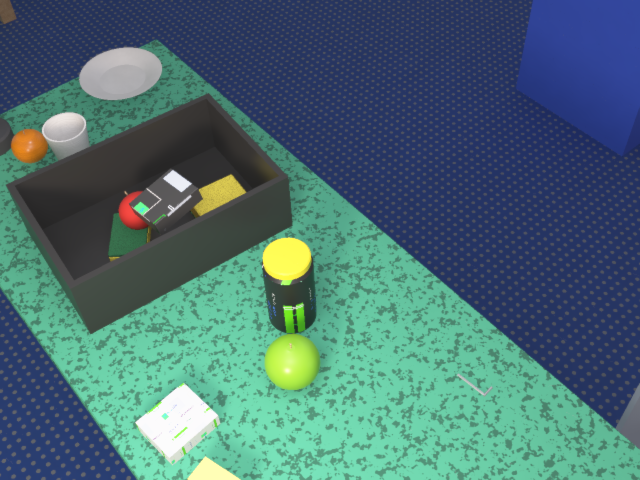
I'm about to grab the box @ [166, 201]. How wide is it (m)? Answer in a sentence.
The physical width of the box @ [166, 201] comes out to 0.10 meters.
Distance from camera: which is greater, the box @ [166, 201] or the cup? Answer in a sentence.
As for the box @ [166, 201] and the cup, the farther away is the cup.
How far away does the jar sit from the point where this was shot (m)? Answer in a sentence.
From the viewpoint of this photo, the jar is 1.16 meters away.
